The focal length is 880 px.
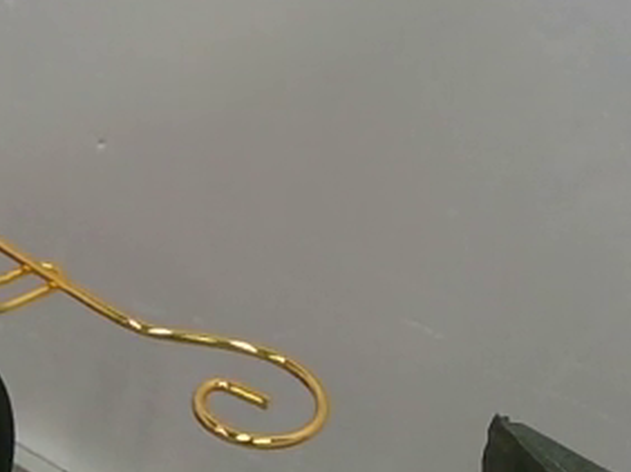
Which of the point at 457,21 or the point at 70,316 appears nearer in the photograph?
the point at 457,21

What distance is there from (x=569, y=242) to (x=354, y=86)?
118 mm

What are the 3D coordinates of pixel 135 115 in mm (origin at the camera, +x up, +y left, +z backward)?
(63, 95, -463)

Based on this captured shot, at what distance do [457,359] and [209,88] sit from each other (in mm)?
182

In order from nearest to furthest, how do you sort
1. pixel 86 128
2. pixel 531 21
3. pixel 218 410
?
pixel 531 21
pixel 86 128
pixel 218 410

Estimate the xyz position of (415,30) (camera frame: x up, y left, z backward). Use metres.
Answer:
(0.087, -0.042, -0.393)

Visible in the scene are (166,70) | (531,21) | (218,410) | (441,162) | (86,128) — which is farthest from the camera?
(218,410)

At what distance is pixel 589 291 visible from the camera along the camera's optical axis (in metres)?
0.402

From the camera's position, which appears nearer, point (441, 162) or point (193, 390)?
point (441, 162)

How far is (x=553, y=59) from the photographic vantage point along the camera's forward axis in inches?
14.77

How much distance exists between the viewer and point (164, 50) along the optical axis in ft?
1.455

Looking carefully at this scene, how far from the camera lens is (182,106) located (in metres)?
0.451

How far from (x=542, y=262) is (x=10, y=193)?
307 mm

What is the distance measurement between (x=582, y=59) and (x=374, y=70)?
8.8cm

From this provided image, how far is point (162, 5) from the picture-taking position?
0.436 meters

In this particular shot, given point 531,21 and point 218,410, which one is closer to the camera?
point 531,21

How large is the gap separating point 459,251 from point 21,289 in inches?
11.11

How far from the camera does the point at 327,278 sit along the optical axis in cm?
45.3

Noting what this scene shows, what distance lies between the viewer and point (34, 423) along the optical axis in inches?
23.03

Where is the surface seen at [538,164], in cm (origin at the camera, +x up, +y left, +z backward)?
(3.0, -9.5, -39.2)

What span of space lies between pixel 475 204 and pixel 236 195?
12.3cm

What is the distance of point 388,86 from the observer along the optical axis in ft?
1.331

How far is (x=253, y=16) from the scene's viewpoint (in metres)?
0.419
